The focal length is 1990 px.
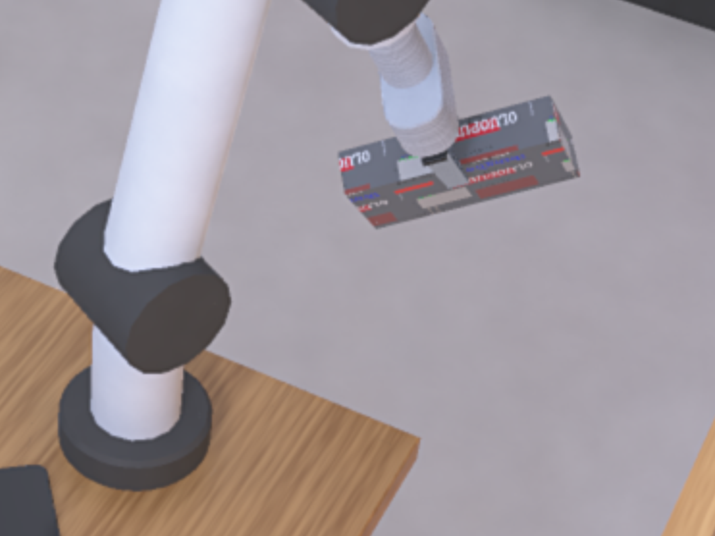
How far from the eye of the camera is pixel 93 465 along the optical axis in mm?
1518

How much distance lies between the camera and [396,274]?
2.958 metres

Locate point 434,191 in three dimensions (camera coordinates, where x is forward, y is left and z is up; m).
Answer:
(1.621, -0.063, 0.062)

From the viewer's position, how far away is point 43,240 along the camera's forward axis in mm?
2928

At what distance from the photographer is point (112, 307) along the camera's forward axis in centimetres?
141.5

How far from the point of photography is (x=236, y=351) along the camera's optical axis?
9.194 ft

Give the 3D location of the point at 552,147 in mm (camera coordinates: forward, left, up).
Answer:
(1572, -153, 95)

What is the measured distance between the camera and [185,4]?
1.298 metres

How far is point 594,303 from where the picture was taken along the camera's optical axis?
2960 mm

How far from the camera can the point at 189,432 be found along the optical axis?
5.043ft

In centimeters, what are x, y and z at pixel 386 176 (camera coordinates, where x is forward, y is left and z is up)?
(159.2, -2.3, 7.3)

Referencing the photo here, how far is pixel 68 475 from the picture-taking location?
5.044 feet
